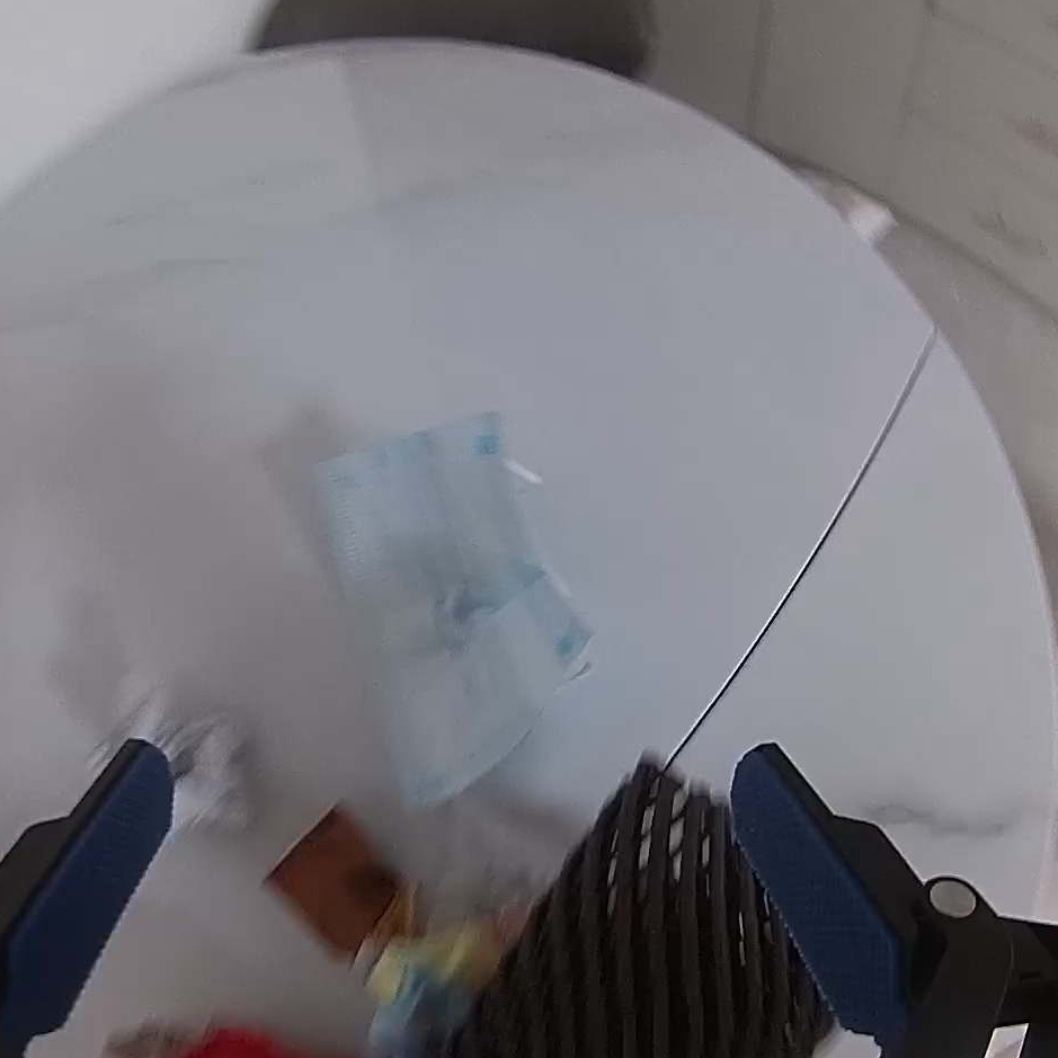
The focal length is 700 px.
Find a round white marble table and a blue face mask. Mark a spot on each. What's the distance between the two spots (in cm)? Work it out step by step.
Round white marble table: pixel (577, 285), depth ≈ 35.6 cm
Blue face mask: pixel (453, 601), depth ≈ 28.6 cm
Difference across the image ≈ 18.2 cm
Depth difference = 35.6 - 28.6 = 7.0 cm
Straight-line distance = √(difference across the image² + depth difference²) = √(18.2² + 7.0²) = 19.5 cm
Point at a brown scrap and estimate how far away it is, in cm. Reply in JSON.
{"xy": [340, 877], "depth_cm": 23.0}
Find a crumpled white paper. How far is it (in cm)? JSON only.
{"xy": [211, 775], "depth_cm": 26.5}
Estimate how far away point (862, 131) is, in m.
1.251
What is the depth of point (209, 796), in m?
0.262
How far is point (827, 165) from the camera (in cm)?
141.3
